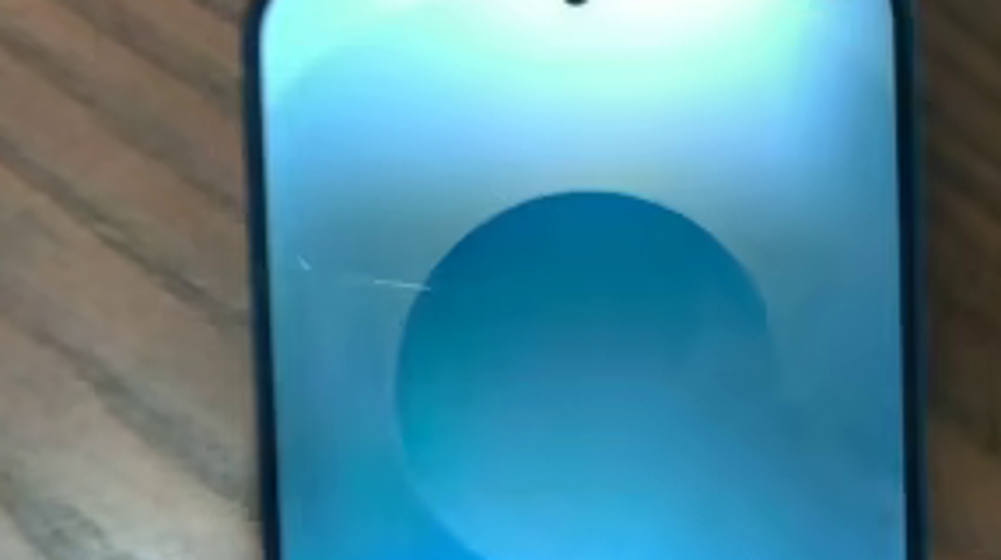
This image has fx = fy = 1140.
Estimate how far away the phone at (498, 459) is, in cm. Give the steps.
Real span ≈ 7.4 cm
Edges: (265, 464), (919, 451)
Apparent span = √((919 − 265)² + (464 − 451)²) = 654 px
Depth = focal length × real span ÷ apparent span = 1140 × 7.4 ÷ 654 = 12.9 cm
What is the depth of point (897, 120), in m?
0.127
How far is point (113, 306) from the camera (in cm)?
13.4
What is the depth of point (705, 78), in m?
0.126
